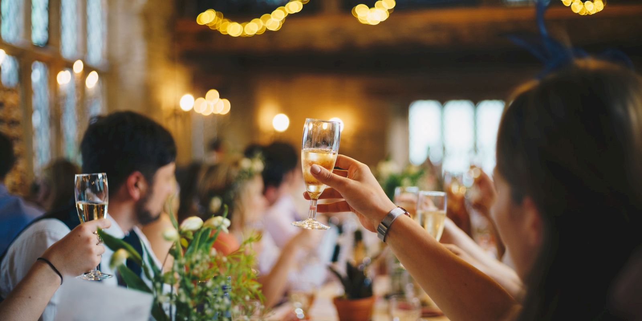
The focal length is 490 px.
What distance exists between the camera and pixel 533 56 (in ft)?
28.7

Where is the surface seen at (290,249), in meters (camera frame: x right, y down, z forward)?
(-0.16, 0.45, 2.50)

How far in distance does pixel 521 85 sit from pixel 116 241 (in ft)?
2.72

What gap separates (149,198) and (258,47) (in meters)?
6.76

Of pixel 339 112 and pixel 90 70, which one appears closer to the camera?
pixel 90 70

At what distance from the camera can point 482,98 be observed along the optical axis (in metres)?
9.88

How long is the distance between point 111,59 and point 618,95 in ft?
25.2

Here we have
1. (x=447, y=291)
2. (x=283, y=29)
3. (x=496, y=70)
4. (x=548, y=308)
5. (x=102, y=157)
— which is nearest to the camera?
(x=548, y=308)

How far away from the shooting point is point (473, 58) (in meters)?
9.20

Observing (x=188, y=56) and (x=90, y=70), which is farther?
(x=188, y=56)

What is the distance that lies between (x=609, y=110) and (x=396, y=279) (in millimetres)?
1898

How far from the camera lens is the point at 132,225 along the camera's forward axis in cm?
189

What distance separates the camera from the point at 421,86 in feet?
33.0

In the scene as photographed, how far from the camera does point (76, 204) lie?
1.31 meters

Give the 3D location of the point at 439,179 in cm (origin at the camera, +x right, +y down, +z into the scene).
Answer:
(105, 17, 434)

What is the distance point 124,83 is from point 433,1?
5212 millimetres

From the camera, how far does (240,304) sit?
1.04 m

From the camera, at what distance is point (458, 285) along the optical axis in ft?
3.76

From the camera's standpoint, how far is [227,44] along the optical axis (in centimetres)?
833

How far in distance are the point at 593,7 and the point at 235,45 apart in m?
5.31

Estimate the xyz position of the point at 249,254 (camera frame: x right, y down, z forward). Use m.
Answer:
(-0.16, 0.21, 1.09)

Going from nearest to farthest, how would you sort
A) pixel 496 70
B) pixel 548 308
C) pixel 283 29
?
pixel 548 308 < pixel 283 29 < pixel 496 70

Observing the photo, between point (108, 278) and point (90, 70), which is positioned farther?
point (90, 70)
